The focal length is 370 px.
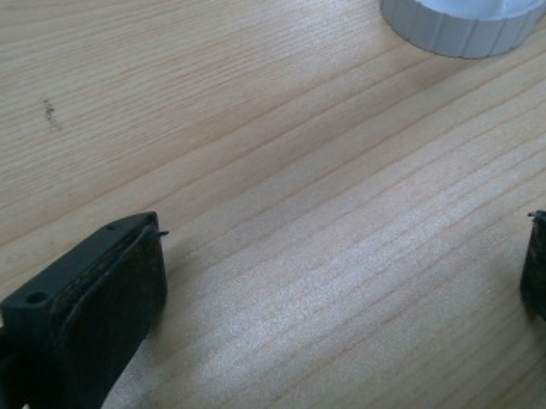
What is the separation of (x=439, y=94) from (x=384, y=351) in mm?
84

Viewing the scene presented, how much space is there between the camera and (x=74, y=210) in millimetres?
110

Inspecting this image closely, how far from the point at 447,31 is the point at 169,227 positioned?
0.357 ft

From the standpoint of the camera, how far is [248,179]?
0.362 feet

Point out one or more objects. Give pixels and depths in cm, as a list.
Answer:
- holder (461, 29): 11.7 cm

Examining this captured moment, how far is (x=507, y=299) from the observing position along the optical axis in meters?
0.09

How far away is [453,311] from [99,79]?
134 millimetres

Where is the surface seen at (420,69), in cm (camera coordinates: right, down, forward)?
(5.1, -4.7, 12.5)

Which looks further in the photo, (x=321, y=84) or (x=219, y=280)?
(x=321, y=84)

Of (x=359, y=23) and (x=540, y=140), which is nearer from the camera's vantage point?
(x=540, y=140)

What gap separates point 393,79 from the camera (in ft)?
0.41

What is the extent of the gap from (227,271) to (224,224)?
14 millimetres

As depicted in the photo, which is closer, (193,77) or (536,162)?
(536,162)

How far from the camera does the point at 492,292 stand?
0.09 m

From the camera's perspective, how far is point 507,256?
0.09 metres

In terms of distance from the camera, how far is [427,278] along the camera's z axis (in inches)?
3.64

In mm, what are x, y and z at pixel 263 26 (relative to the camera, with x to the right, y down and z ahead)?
(-3, -67, 140)

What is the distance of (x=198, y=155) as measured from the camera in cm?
11.5
